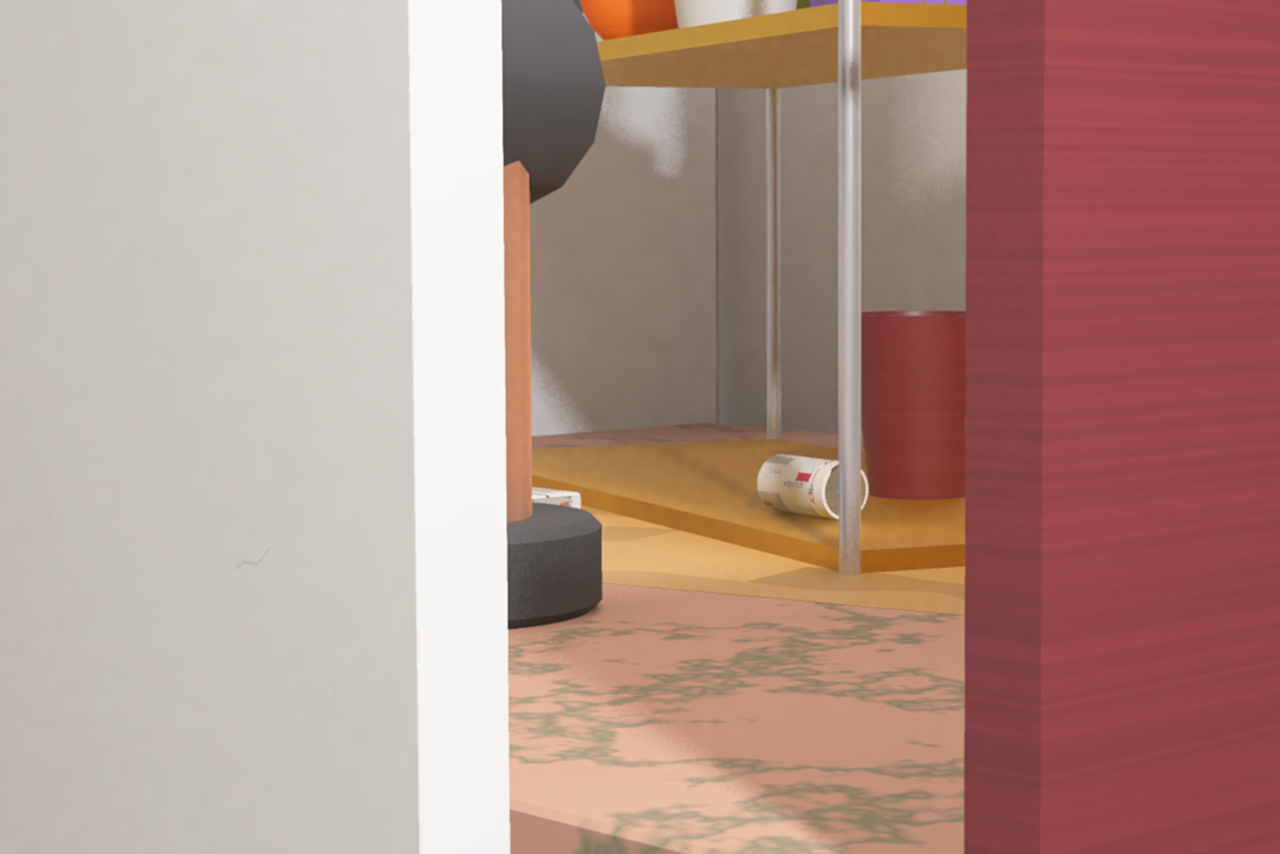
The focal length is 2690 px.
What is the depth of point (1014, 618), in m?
0.536
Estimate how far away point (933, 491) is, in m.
1.288
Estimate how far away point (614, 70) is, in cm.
140.8
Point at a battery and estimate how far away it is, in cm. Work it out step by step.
Pixel: (803, 485)
Edges: (796, 512), (803, 457)
Apparent size = sqrt((803 - 796)**2 + (512 - 457)**2) = 55 px
Actual size ~ 2.5 cm
Distance = focal length * actual size / apparent size = 2690 * 2.5 / 55 = 122.3 cm
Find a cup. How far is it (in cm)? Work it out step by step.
Pixel: (913, 403)
Edges: (913, 311), (913, 499)
Apparent size = 499 - 311 = 188 px
Actual size ~ 9.1 cm
Distance = focal length * actual size / apparent size = 2690 * 9.1 / 188 = 130.2 cm
